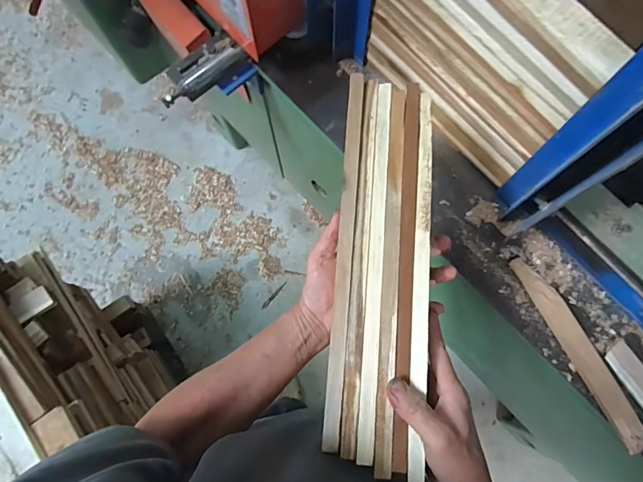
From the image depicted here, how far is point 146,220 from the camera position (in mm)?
1559

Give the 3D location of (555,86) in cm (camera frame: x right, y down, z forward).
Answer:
(27.2, -17.8, 47.3)

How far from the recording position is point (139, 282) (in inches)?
59.04

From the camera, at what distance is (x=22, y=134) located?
1.699 m

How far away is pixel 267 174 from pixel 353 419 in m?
1.302

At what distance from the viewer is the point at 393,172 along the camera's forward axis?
461 millimetres

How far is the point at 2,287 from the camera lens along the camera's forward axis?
94.0 cm

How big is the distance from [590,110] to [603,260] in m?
0.343

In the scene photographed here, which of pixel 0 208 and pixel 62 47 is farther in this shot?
pixel 62 47

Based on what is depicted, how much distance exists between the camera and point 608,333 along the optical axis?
2.121 ft

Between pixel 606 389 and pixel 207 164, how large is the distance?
56.71 inches

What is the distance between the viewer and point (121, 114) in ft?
5.552

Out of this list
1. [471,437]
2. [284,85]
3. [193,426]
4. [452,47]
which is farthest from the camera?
[284,85]

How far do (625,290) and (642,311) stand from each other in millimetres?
42

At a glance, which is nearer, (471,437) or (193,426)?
(471,437)

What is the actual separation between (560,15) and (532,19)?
0.028 m

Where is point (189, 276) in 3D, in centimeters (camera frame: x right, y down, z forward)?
(-47.3, 13.1, 151.3)

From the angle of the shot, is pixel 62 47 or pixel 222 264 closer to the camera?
pixel 222 264

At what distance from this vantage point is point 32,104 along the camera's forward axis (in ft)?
5.648

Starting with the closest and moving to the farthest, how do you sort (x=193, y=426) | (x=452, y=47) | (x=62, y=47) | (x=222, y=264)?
(x=193, y=426), (x=452, y=47), (x=222, y=264), (x=62, y=47)

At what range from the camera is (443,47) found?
58.8 centimetres

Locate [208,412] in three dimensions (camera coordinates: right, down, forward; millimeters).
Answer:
(-115, 175, 417)

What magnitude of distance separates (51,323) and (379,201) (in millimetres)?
825
